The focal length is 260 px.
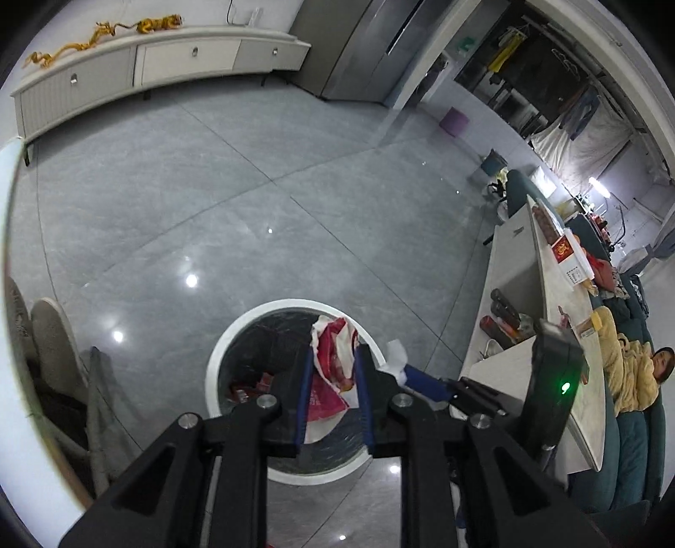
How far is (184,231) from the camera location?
2.010ft

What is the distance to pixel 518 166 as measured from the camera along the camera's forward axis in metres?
2.656

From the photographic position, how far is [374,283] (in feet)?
2.618

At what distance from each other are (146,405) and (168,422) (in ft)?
0.192

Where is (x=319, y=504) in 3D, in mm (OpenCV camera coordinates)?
(-32, 484, 415)

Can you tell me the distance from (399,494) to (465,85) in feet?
13.832

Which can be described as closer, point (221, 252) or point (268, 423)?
point (268, 423)

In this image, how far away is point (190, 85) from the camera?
1.037 meters

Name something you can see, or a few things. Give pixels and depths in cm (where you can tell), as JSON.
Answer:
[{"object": "round white-rimmed trash bin", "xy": [236, 342], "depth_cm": 30.2}, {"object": "tissue", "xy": [397, 358], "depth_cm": 22.2}, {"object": "white counter", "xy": [544, 287], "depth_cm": 46.8}, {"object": "beige chair", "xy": [51, 337]}]

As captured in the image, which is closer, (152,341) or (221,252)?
(152,341)

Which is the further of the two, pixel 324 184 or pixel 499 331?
pixel 324 184

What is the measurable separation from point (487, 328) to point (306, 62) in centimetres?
193.6

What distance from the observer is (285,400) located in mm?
83

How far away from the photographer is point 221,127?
3.006 ft

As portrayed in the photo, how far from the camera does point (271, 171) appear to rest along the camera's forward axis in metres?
0.878

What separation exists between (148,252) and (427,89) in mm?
3471

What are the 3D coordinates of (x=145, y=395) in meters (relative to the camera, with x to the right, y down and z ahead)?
(-0.387, 0.229, 0.391)

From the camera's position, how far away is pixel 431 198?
131.7 cm
